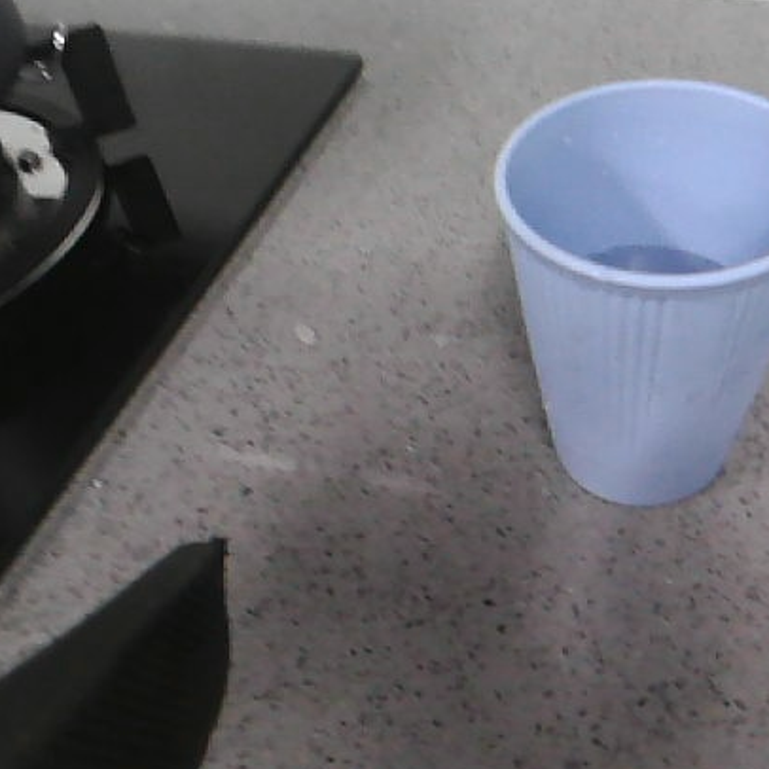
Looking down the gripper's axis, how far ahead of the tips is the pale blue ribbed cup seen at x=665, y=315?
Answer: around 0.098 metres
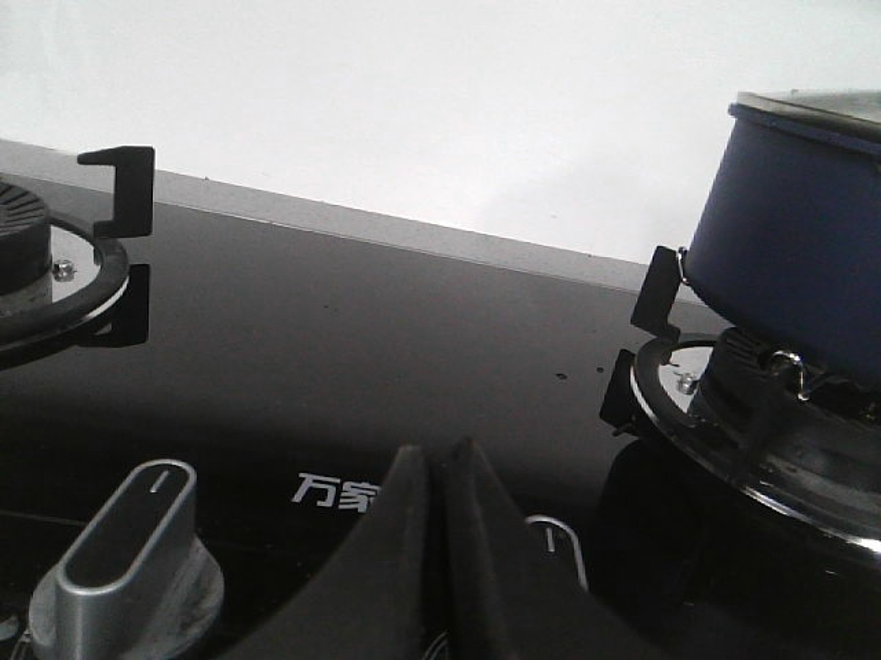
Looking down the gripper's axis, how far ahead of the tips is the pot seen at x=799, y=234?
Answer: around 0.152 metres
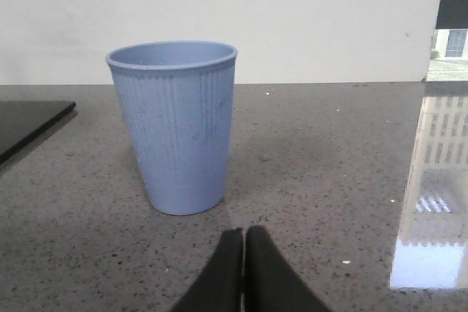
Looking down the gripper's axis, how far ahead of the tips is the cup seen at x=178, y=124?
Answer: around 0.126 metres
